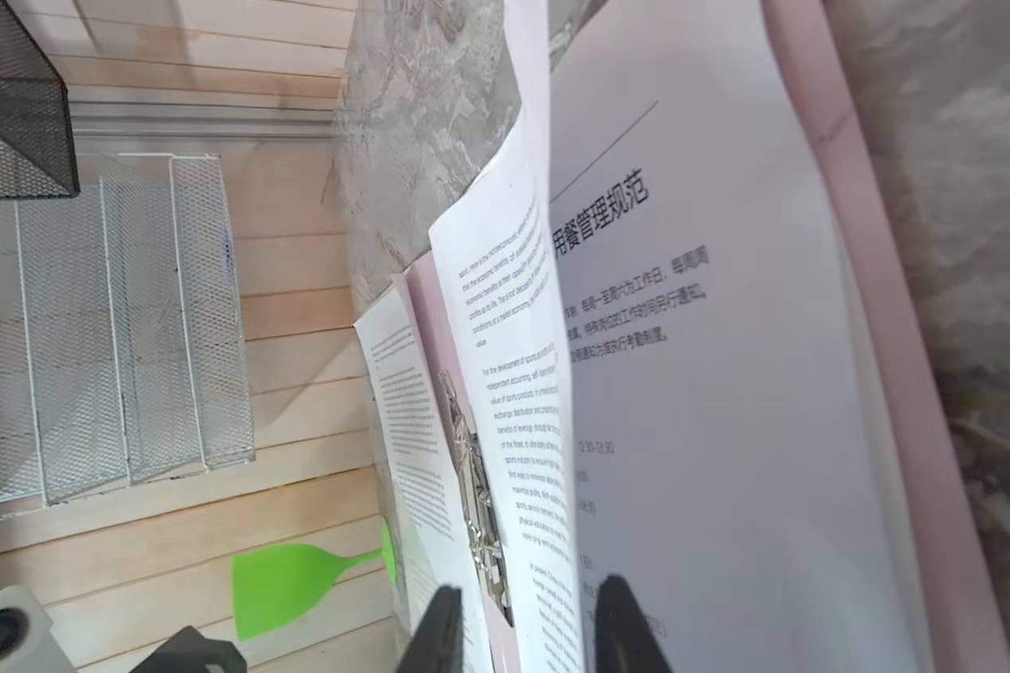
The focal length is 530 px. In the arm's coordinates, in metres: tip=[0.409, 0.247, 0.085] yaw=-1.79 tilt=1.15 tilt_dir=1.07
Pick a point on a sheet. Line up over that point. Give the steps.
Sheet: pixel (725, 435)
Going straight down, the gripper lands at: (751, 524)
Error right in the picture ≈ -0.010 m
Error up in the picture ≈ 0.016 m
Picture right, in the arm's axes = (cos(yaw), sin(yaw)) = (cos(-1.79), sin(-1.79)) = (-0.217, -0.976)
Picture up, in the arm's axes = (-sin(yaw), cos(yaw)) = (0.976, -0.217)
Move = error right × picture right + error up × picture up = -0.010 × (-0.217, -0.976) + 0.016 × (0.976, -0.217) = (0.018, 0.006) m
New position = tip + move = (0.409, 0.247) + (0.018, 0.006) = (0.427, 0.253) m
Length of the move = √(0.018² + 0.006²) = 0.019 m
Lined up to begin with (within 0.02 m)? 0.019 < 0.02, so yes
